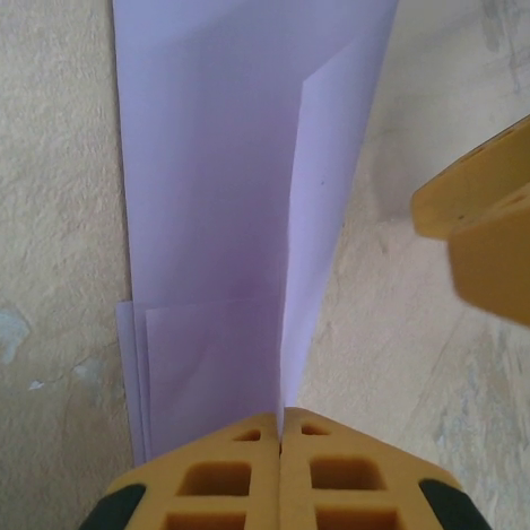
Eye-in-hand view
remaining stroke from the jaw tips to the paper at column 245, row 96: 2.5 inches
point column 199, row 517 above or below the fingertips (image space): below
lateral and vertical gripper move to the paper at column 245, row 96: 0.4 inches to the left and 2.4 inches up
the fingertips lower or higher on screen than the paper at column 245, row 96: lower
